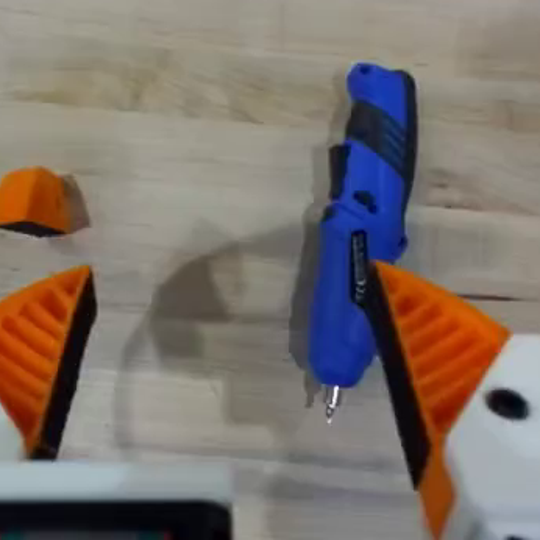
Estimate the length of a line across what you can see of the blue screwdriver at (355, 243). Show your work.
Real size: about 5.3 cm
Opposite edges: (320, 239), (404, 249)
Size in the image = sqrt((404 - 320)^2 + (249 - 239)^2) = 85 px
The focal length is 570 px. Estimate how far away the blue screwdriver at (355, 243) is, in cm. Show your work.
Distance from the camera = focal length * real size / size in the image = 570 * 5.3 / 85 = 35.5 cm
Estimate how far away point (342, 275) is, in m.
0.35
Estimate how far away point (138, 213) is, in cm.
39.1
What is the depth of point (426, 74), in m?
0.40
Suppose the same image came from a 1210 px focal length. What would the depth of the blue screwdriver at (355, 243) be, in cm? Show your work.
Distance from the camera = focal length * real size / size in the image = 1210 * 5.3 / 85 = 75.4 cm
